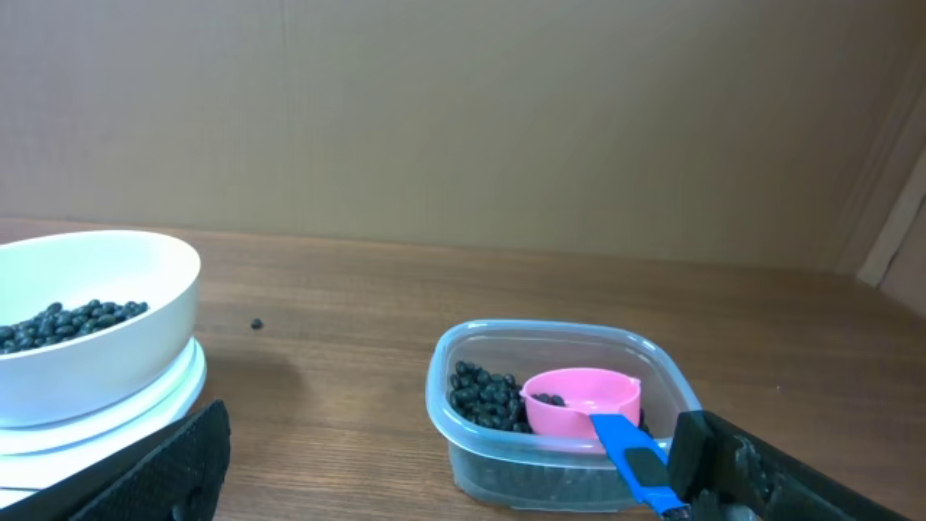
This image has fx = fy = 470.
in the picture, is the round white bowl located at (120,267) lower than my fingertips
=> No.
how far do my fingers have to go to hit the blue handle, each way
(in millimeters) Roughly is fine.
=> Go 82 millimeters right, 107 millimeters down and 106 millimeters forward.
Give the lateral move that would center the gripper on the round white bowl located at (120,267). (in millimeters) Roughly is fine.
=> About 270 millimeters left, I think.
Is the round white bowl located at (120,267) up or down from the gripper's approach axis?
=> For pointing at the round white bowl located at (120,267), the required vertical shift in the end effector's frame is down.
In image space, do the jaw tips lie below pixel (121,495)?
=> No.
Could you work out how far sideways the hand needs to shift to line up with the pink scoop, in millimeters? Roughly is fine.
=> Should be 98 millimeters right.
